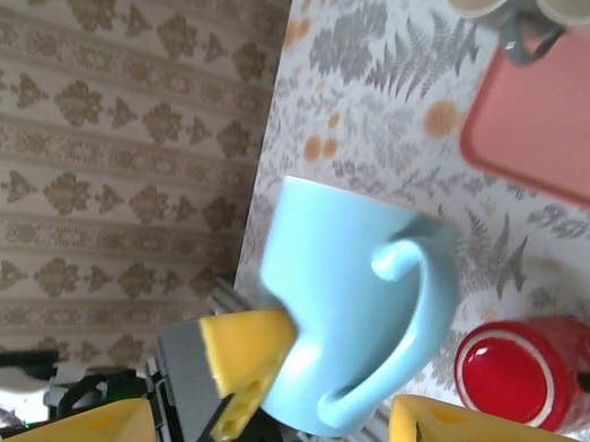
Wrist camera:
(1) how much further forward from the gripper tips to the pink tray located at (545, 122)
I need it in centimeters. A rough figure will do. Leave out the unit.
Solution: 31
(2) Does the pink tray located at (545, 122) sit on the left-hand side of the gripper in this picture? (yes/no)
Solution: no
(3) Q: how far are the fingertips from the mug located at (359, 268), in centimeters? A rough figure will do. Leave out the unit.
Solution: 8
